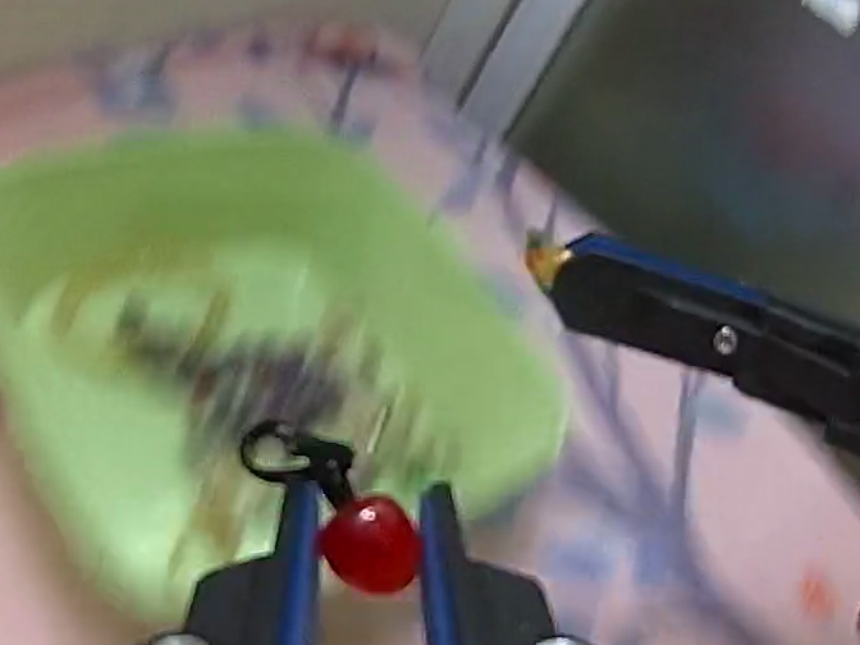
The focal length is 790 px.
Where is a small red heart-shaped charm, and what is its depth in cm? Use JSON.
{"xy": [369, 544], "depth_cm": 11.3}
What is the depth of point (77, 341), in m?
0.27
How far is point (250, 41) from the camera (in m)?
0.43
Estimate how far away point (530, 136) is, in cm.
57.7
